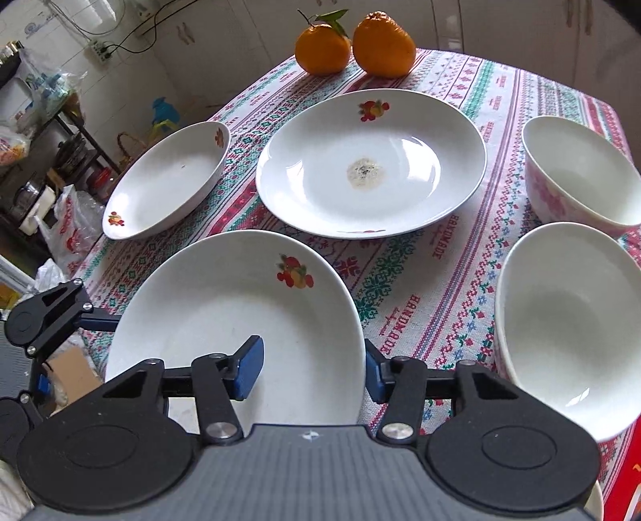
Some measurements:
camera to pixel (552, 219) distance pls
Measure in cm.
14.4 centimeters.
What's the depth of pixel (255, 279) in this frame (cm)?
20.3 centimeters.
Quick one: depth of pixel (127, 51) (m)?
1.117 meters.
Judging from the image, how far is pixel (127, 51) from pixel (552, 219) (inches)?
79.7 inches.
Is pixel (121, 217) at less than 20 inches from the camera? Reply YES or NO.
YES.
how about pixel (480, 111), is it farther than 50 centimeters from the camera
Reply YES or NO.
NO.
